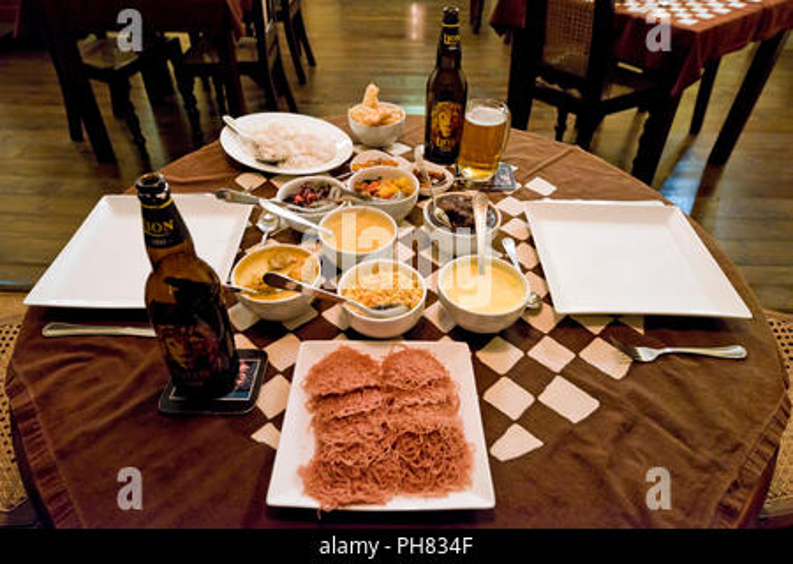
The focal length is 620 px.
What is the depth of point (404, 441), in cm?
66.4
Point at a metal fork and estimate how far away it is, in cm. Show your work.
Location: (656, 353)
Endpoints: (608, 339), (744, 353)
Span in the image = sqrt((744 - 608)^2 + (353 - 339)^2) = 137 px
Real span ≈ 17.1 cm
Distance from the camera = focal length * real span / span in the image = 620 * 17.1 / 137 = 77.4 cm
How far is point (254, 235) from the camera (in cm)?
95.4
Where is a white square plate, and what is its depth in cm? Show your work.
Location: (305, 439)
Endpoints: (281, 436), (481, 429)
Span in the image = sqrt((481 - 281)^2 + (436 - 429)^2) = 200 px
Real span ≈ 21.5 cm
Distance from the camera = focal length * real span / span in the image = 620 * 21.5 / 200 = 66.7 cm
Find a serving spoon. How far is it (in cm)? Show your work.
Location: (330, 296)
Endpoints: (263, 277), (404, 312)
Span in the image = sqrt((404 - 263)^2 + (312 - 277)^2) = 145 px
Real span ≈ 18.1 cm
Distance from the camera = focal length * real span / span in the image = 620 * 18.1 / 145 = 77.4 cm
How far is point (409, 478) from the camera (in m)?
0.638
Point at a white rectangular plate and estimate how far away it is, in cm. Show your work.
Location: (124, 251)
Endpoints: (25, 298), (251, 208)
Span in the image = sqrt((251 - 25)^2 + (298 - 208)^2) = 243 px
Real span ≈ 35.1 cm
Distance from the camera = focal length * real span / span in the image = 620 * 35.1 / 243 = 89.6 cm
